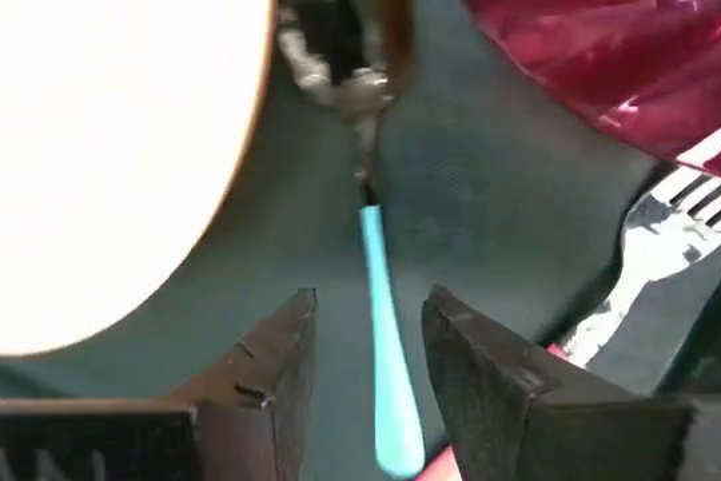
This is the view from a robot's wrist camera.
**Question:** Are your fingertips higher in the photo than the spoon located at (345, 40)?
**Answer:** No

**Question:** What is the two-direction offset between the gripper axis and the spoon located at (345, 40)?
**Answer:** Left 0.008 m; up 0.066 m

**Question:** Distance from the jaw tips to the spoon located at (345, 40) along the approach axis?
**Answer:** 0.053 m

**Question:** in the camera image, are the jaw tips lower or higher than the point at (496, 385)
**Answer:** Higher

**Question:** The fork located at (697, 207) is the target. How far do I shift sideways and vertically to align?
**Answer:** Right 0.097 m; up 0.019 m

